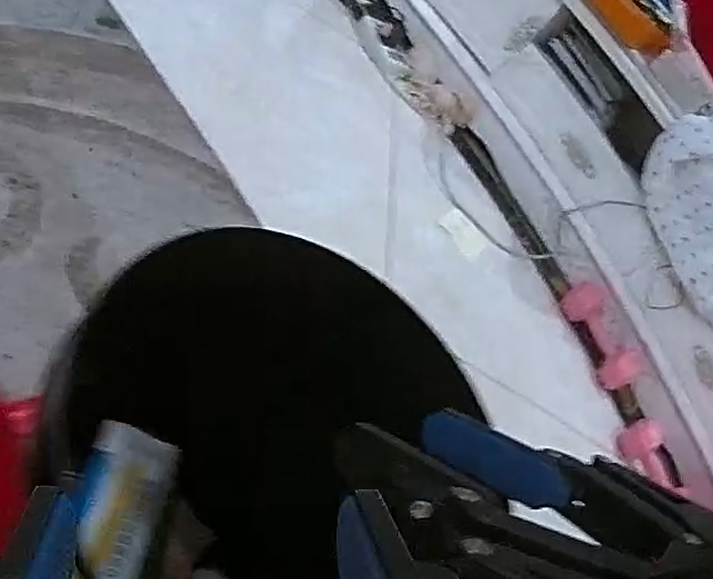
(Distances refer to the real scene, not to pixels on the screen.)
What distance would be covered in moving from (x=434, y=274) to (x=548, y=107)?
0.538 m

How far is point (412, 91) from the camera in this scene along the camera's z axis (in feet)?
5.137

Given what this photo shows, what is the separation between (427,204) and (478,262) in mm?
153

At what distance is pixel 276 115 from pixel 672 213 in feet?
2.653

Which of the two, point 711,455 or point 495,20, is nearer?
point 711,455

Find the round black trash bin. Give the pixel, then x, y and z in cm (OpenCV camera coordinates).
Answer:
(270, 331), at (-3.9, 1.9, 31.2)

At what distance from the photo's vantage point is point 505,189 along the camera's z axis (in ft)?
5.092

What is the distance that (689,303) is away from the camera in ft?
4.394

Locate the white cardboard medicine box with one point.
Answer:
[128, 514]

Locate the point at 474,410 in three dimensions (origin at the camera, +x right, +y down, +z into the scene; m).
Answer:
(0.055, 0.054, 0.308)

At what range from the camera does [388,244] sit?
3.908ft

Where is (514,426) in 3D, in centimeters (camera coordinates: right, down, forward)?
(28.0, 23.0, 115.3)

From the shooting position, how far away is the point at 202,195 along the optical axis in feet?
3.167

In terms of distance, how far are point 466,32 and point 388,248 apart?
0.693 meters

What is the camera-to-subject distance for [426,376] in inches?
12.46

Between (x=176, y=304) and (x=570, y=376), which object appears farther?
(x=570, y=376)

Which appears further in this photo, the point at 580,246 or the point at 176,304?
the point at 580,246

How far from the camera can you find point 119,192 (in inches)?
34.24

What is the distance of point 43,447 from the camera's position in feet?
0.582
